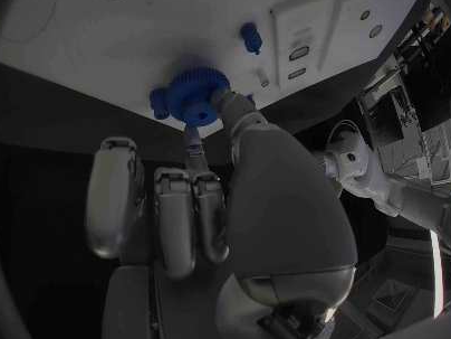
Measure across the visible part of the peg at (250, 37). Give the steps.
True size ≈ 2.3 cm
Opposite edges: (245, 24), (258, 54)
Size in the image = √((258 - 245)² + (54 - 24)²) = 33 px
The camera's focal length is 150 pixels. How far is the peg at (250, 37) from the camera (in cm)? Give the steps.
Distance from the camera = focal length · true size / size in the image = 150 · 2.3 / 33 = 10.5 cm
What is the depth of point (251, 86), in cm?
19.3
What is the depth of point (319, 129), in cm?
115.6
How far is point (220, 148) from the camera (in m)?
0.42
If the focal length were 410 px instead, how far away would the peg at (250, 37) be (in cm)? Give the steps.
Distance from the camera = focal length · true size / size in the image = 410 · 2.3 / 33 = 28.6 cm
